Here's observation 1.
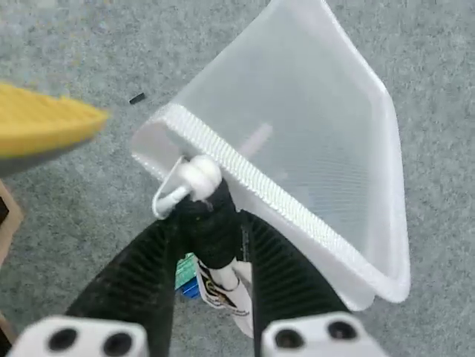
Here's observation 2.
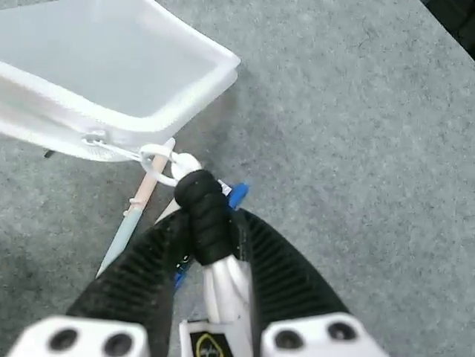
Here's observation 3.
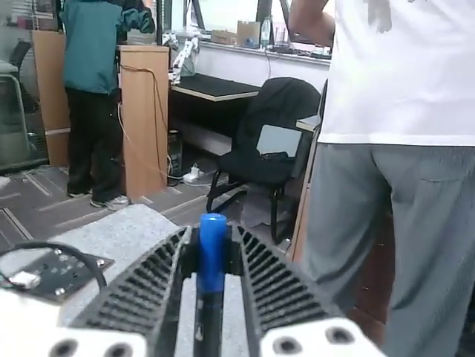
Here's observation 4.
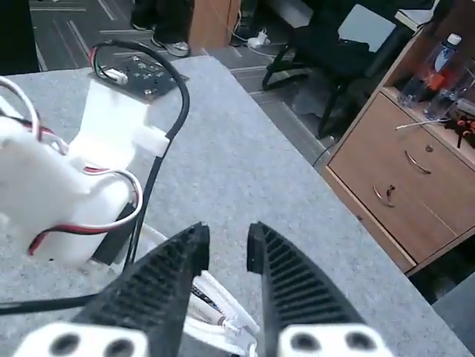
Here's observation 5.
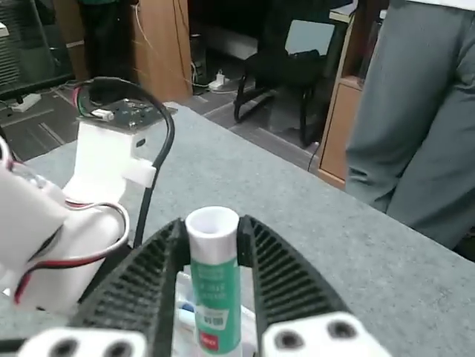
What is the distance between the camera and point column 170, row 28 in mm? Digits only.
1767
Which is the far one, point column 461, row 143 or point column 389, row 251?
point column 461, row 143
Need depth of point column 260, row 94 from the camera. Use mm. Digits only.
1929
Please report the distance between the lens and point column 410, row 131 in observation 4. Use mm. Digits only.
993
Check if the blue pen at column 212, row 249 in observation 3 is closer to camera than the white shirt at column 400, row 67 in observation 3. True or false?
true
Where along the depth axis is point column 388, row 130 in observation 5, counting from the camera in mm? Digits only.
830
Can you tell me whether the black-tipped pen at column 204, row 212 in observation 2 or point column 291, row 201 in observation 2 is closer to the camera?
black-tipped pen at column 204, row 212 in observation 2
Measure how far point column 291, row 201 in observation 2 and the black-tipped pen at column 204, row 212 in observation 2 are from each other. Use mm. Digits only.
211
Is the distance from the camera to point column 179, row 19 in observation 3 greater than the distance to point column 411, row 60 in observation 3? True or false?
true
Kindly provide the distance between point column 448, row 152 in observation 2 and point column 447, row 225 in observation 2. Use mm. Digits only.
78
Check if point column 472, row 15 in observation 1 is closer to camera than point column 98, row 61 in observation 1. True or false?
false
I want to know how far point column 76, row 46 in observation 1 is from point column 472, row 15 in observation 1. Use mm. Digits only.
339
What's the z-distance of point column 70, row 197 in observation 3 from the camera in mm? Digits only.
1950
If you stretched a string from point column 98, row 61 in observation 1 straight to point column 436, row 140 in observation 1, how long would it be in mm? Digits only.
293
